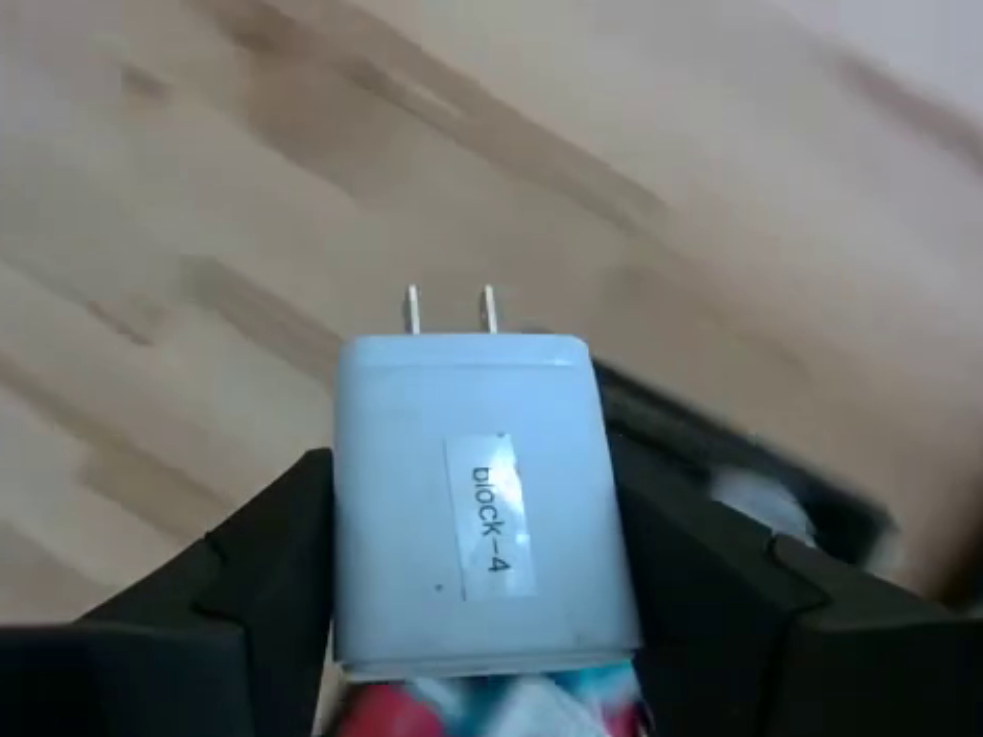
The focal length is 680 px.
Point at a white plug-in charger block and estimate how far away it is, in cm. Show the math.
Location: (485, 591)
Edges: (469, 335), (488, 673)
Size in pixels = sqrt((488 - 469)^2 + (673 - 335)^2) = 339 px
True size ≈ 4.4 cm
Distance = focal length * true size / size in pixels = 680 * 4.4 / 339 = 8.8 cm
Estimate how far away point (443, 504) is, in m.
0.086
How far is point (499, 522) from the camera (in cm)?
8.5
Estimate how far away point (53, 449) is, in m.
0.261
